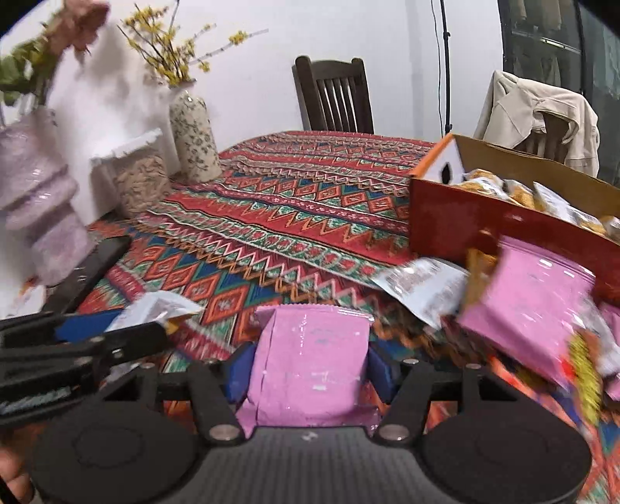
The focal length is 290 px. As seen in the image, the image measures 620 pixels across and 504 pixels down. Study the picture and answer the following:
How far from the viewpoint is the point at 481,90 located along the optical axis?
3.927 ft

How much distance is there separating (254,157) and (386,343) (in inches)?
19.50

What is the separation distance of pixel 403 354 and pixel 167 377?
0.445 ft

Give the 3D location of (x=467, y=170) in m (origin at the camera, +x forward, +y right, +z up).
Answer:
(0.353, 0.226, 0.160)

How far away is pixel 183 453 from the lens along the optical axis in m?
0.046

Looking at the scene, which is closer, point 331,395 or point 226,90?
point 331,395

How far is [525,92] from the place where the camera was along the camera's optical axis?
69.2 cm

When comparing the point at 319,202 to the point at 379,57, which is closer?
the point at 319,202

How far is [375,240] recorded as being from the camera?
10.48 inches

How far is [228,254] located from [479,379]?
247mm

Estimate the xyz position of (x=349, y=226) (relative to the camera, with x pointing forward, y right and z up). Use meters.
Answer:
(0.290, 0.039, 0.055)

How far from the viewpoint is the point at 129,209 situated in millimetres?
393

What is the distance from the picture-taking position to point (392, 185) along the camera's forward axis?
0.363 m

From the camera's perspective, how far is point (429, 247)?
0.230m

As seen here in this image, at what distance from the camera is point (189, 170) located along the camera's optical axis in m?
0.450

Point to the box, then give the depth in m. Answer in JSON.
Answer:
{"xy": [465, 217], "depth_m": 0.191}

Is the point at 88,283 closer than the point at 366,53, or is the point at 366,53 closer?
the point at 88,283

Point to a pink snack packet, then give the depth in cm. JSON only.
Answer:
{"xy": [310, 361], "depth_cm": 11.7}

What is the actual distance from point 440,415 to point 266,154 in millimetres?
566
